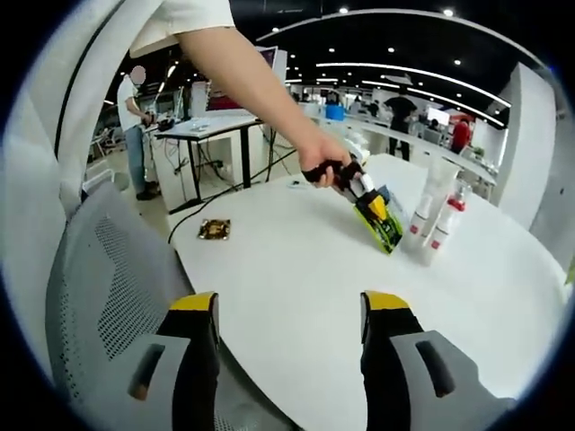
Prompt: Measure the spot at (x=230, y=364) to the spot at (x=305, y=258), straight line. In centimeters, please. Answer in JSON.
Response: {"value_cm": 20.2}

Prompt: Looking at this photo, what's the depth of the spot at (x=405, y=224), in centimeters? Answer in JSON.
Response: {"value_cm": 36.7}

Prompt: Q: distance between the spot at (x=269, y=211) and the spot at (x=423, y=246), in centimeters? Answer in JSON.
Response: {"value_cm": 33.0}

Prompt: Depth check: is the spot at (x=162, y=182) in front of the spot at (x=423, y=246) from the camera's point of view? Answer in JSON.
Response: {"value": false}

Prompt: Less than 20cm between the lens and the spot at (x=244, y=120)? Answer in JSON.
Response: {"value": false}

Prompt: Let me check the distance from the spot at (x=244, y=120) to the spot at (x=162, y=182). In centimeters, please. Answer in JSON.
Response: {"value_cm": 144.4}

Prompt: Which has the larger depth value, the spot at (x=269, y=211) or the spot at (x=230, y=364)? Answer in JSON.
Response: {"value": "spot at (x=269, y=211)"}

